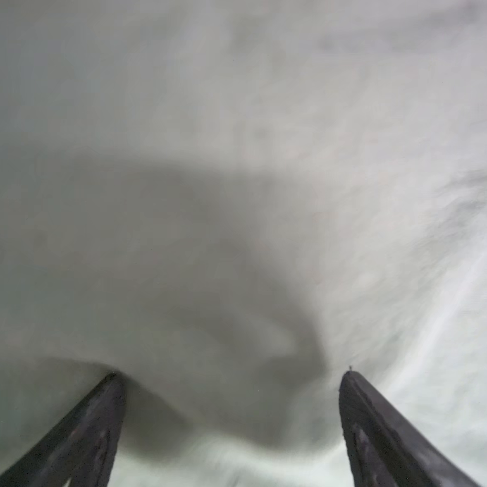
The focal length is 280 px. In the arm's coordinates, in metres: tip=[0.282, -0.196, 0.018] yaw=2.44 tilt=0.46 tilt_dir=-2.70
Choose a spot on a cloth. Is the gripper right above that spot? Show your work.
Cloth: pixel (231, 200)
Where the gripper would land: (223, 380)
Error right in the image ≈ 0.003 m
Error up in the image ≈ 0.064 m
Image right, in the arm's axes = (cos(yaw), sin(yaw)) = (cos(2.44), sin(2.44)) = (-0.764, 0.645)
Image up, in the arm's axes = (-sin(yaw), cos(yaw)) = (-0.645, -0.764)
Move = error right · image right + error up · image up = 0.003 · (-0.764, 0.645) + 0.064 · (-0.645, -0.764) = (-0.044, -0.047) m
Goal = tip + move = (0.282, -0.196) + (-0.044, -0.047) = (0.238, -0.243) m
Distance to move = √((-0.044)² + (-0.047)²) = 0.064 m
Lined up (within 0.02 m)? 0.064 ≥ 0.02, so no
